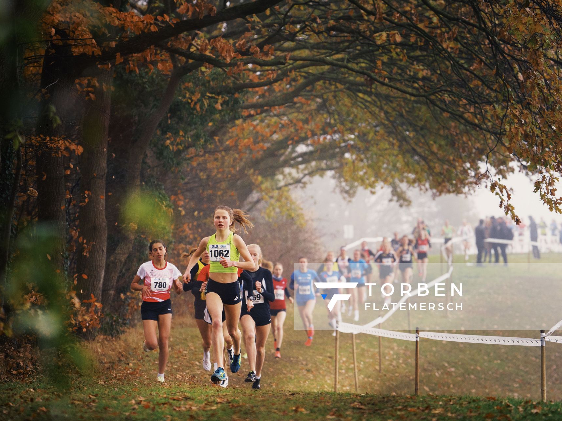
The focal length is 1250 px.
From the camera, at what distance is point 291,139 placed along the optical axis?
4881cm

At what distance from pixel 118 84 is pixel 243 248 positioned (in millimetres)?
10724

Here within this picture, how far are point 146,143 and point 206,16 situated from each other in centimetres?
829

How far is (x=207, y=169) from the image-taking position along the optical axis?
48.4 metres

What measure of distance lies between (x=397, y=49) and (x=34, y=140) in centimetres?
1104

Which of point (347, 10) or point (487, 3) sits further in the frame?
point (347, 10)

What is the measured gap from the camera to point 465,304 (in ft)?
155

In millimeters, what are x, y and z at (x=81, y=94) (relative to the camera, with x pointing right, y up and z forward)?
(-3719, 2160, 23259)

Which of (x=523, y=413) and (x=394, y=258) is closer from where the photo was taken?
(x=523, y=413)

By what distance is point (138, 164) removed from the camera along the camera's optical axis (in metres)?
27.8

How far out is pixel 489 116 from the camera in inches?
1117

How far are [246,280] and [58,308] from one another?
3720 mm

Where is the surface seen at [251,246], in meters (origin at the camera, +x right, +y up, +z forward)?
(-0.47, -0.57, 19.79)

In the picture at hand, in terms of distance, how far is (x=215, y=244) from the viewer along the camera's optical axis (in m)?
17.2

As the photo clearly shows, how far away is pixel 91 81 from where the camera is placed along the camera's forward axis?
23.2 metres

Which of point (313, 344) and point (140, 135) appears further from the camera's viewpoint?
point (313, 344)

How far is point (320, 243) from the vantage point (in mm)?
64295

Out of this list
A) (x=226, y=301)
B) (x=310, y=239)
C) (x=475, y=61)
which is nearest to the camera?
(x=226, y=301)

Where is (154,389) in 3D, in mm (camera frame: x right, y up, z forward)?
(-1761, -2501, 17394)

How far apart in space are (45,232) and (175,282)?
152 inches

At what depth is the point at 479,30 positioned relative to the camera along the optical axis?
23.9 metres

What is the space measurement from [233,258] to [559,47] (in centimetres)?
590

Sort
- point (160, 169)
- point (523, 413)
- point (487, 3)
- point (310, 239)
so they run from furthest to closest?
1. point (310, 239)
2. point (160, 169)
3. point (487, 3)
4. point (523, 413)
